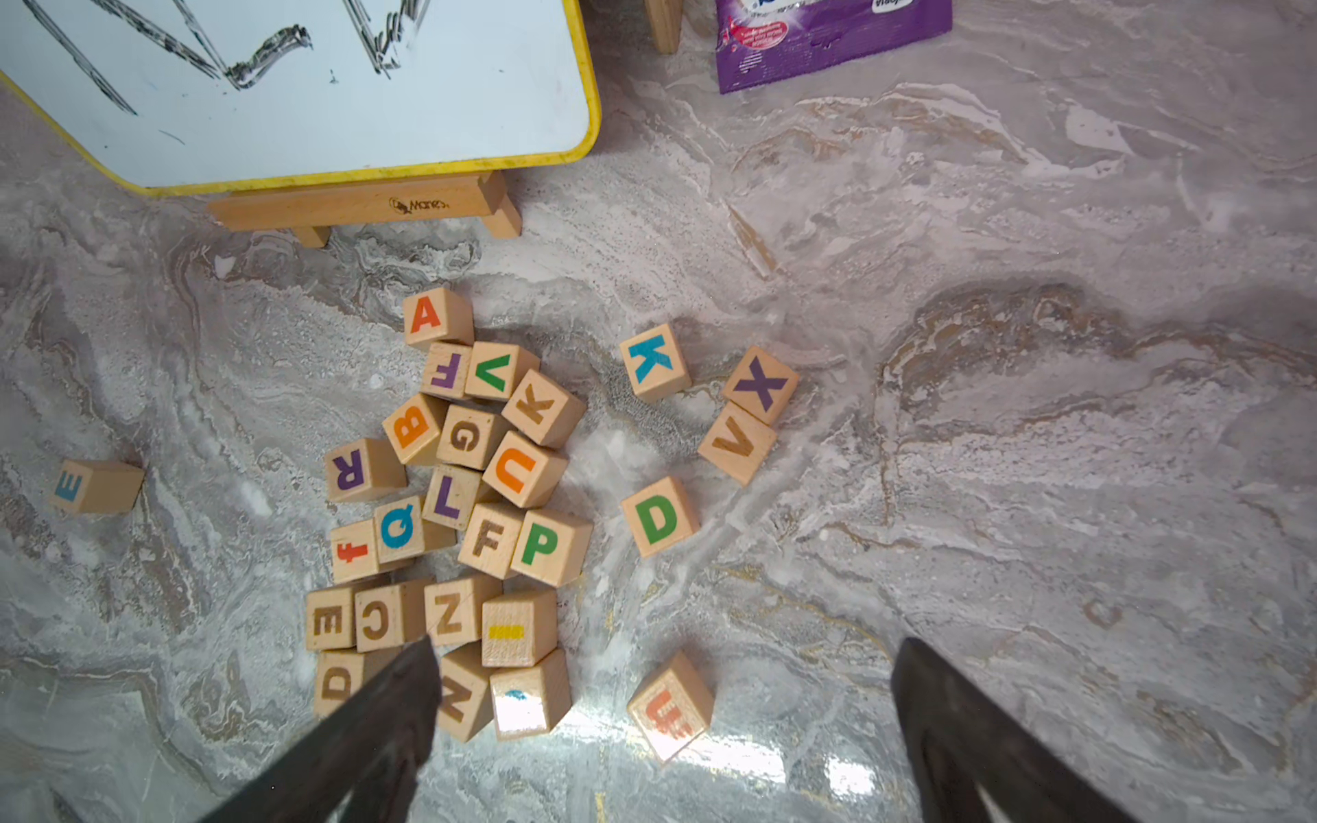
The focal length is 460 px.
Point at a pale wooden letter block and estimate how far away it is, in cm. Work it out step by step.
Position in the image: (518, 621)
Opposite edges: (481, 628), (556, 628)
Size in pixels = 556 - 481 = 75 px
Real size ≈ 3.9 cm
Distance = focal length * real size / size in pixels = 460 * 3.9 / 75 = 23.9 cm
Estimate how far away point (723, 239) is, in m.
0.283
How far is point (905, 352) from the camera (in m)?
0.252
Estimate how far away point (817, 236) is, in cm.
27.2
